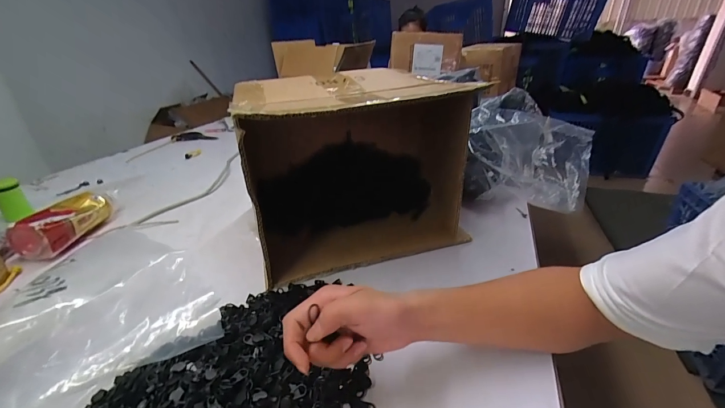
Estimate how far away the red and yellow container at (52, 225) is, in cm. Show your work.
Edge pixels: (12, 249), (110, 200)
Actual span: about 19.9 cm
Apparent span = sqrt((110 - 12)^2 + (249 - 200)^2) = 110 px
Focal length: about 320 px
Depth = focal length * actual span / apparent span = 320 * 19.9 / 110 = 57.9 cm
